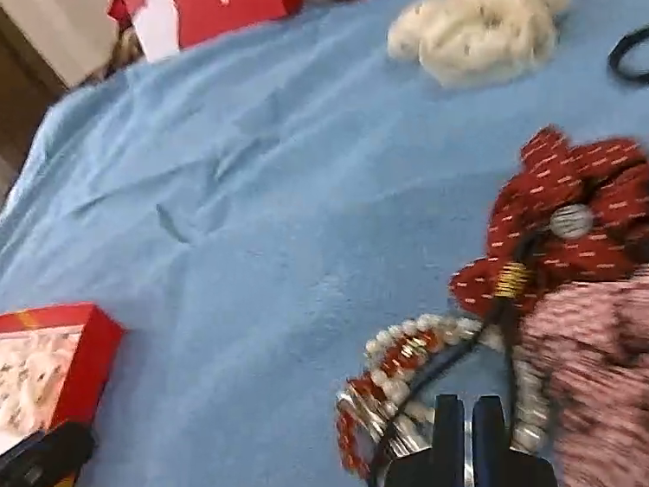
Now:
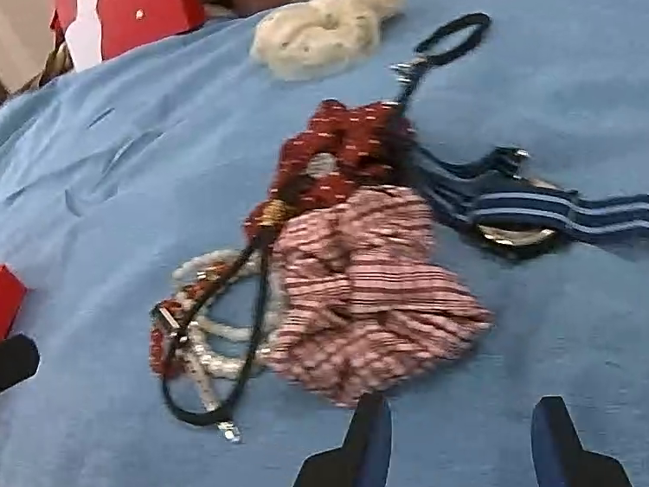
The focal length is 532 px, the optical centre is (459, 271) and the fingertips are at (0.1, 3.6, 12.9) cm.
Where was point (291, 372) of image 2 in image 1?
out of view
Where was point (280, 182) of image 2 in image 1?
[509, 237]
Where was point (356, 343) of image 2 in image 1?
out of view
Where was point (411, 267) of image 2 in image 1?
out of view
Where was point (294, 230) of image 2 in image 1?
[560, 312]
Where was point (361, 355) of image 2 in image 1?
out of view
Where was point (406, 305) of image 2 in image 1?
out of view
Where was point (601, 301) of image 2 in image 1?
out of view
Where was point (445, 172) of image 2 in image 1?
out of view
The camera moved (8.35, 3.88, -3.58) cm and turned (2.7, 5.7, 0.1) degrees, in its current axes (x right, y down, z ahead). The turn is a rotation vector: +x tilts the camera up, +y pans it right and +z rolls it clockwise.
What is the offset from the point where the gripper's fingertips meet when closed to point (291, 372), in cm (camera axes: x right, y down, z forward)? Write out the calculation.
In image 1: out of view, so can't triangulate
Estimated depth ≈ 17.8 cm
Right of the camera ≈ -5.9 cm
Down from the camera ≈ 3.5 cm
Offset = (right, down, depth) - fingertips = (-5.9, 3.5, 17.8) - (0.1, 3.6, 12.9) = (-6.0, -0.1, 4.9) cm
Between the fingers? no
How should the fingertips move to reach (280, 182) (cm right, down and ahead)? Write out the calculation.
In image 1: (509, 237)
Lens distortion: small
With the camera's turn undone = (509, 237) rotated by (-2.7, -5.7, -0.1) degrees = (456, 262)
Parallax in x = 456 - 280 = 176 px
Pixels from centre = 456 - 459 = -3 px
Depth = (focal length * move right - pixels from centre * move ahead) / parallax = (532 * 8.35 - (-3) * (-3.58)) / 176 = (4442.2 - 10.74) / 176 = 4431.46 / 176 = 25.2 cm
Right of the camera ≈ -8.9 cm
Down from the camera ≈ -4.4 cm
Offset = (right, down, depth) - fingertips = (-8.9, -4.4, 25.2) - (0.1, 3.6, 12.9) = (-9.0, -8.0, 12.3) cm
Between the fingers? no
